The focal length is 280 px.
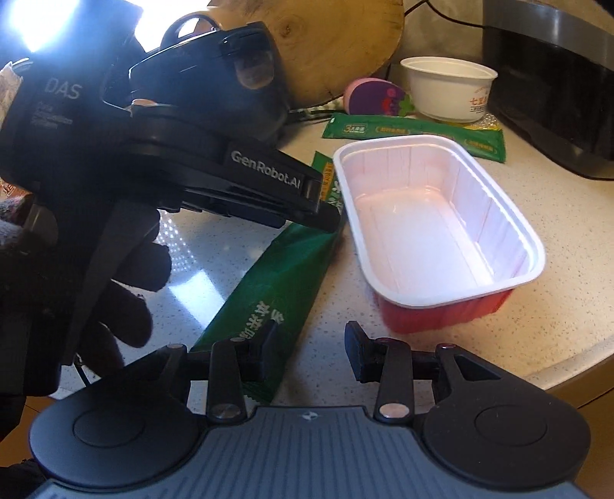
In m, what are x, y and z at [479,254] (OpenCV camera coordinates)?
(0.130, -0.006, 0.191)

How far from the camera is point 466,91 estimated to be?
297 mm

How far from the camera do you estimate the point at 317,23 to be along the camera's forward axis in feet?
1.161

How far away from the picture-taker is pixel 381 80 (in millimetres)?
361

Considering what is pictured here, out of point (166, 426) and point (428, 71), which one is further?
point (428, 71)

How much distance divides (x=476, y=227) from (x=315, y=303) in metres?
0.139

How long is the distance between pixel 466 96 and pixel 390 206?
0.242 meters

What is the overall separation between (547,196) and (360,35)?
14.44 inches

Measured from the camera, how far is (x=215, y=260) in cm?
23.4

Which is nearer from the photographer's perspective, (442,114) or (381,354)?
(381,354)

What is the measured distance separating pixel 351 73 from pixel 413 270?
0.370 metres

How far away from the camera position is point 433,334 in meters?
0.161

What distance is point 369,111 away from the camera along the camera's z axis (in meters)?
0.390

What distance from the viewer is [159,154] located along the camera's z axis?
0.071 m

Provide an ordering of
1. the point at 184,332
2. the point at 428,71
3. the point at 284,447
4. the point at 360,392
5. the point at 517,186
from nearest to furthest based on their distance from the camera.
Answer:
the point at 284,447 → the point at 360,392 → the point at 184,332 → the point at 517,186 → the point at 428,71

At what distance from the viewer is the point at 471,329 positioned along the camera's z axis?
15.5cm

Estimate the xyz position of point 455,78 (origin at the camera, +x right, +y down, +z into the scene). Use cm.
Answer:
(19.5, -24.6, 28.5)

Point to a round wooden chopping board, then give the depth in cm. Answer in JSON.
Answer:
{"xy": [338, 50], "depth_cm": 37.2}
